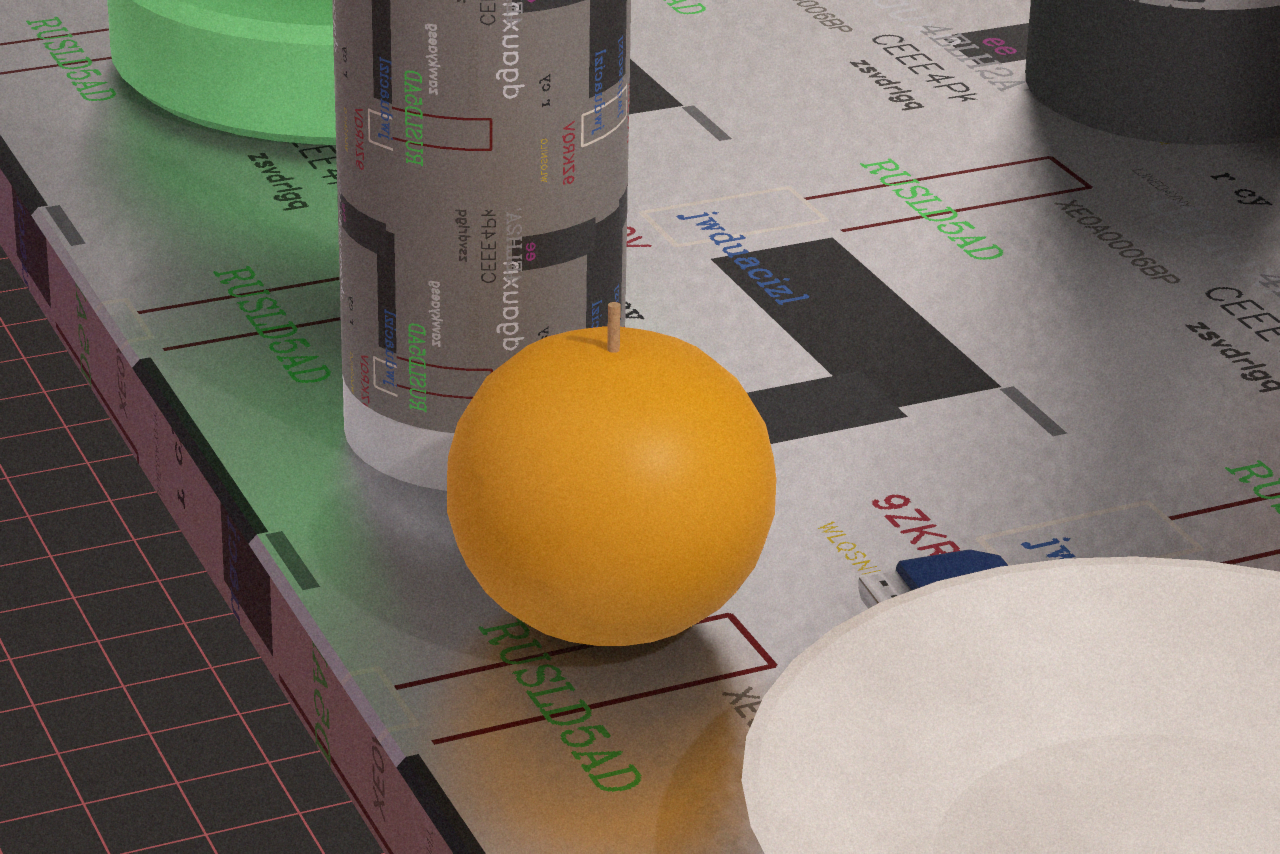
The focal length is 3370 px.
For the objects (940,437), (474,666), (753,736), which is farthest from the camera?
(940,437)

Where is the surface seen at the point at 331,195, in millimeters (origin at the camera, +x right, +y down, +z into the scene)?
(-82, -62, 896)

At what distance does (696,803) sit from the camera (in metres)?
0.65

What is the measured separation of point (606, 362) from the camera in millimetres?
677

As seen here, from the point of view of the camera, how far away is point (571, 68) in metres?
0.71

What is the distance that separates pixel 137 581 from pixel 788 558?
1393 millimetres

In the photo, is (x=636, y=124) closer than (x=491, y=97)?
No

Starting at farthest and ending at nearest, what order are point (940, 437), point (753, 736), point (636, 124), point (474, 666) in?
point (636, 124)
point (940, 437)
point (474, 666)
point (753, 736)

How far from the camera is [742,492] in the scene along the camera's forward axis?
2.217 ft

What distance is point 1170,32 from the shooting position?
0.92m

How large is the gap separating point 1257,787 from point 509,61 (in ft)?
0.70

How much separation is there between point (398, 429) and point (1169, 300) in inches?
8.37

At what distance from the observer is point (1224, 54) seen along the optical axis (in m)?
0.92

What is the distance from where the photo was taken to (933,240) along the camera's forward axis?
0.88 meters

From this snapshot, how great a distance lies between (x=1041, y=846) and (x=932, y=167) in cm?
32.2

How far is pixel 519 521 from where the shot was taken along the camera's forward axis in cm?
66.9

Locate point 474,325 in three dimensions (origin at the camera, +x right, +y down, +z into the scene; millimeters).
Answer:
(-36, -22, 737)

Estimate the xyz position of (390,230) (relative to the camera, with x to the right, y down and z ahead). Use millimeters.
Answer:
(-54, -43, 732)

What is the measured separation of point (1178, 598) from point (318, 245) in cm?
27.8

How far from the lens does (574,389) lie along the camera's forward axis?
67.2 cm

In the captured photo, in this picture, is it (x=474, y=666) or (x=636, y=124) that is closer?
(x=474, y=666)

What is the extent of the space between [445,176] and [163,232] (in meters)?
0.17
